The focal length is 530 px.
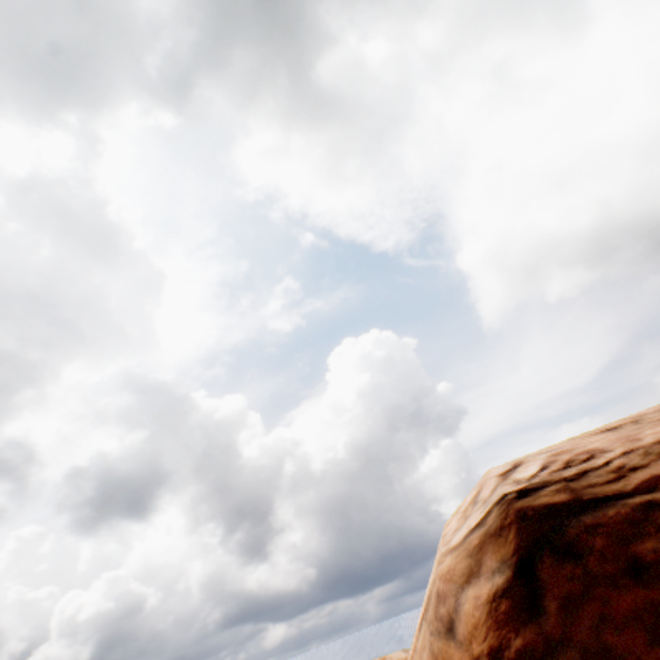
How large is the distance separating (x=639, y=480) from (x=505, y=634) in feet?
5.28

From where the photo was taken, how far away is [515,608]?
11.4ft

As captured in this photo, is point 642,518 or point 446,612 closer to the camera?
point 642,518

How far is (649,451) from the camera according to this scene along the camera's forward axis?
4.48m

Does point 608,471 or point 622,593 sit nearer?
point 622,593

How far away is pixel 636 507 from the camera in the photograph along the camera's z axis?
3598 millimetres

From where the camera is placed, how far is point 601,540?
3.46 metres

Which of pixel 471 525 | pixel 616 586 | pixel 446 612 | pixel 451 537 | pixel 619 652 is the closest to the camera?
pixel 619 652

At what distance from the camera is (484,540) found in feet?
13.2

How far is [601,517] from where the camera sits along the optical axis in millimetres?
3618

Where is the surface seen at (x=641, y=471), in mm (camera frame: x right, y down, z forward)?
(2561, 1187, 4113)

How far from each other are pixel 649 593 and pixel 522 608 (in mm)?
812

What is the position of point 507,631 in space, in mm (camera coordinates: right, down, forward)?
(1229, 2102, 3440)

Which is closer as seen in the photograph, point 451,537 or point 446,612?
point 446,612

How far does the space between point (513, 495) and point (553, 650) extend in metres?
1.25

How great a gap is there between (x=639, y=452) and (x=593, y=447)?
2.38 ft

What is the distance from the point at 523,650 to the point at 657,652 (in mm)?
795

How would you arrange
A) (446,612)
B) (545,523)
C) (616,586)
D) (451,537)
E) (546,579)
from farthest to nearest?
1. (451,537)
2. (446,612)
3. (545,523)
4. (546,579)
5. (616,586)

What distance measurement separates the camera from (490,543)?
3.94 m

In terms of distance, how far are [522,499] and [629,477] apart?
88 centimetres

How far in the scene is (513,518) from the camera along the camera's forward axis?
3.88 meters

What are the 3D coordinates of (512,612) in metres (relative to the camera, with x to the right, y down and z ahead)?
(1.28, 2.00, 3.48)

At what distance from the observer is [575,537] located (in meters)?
3.56
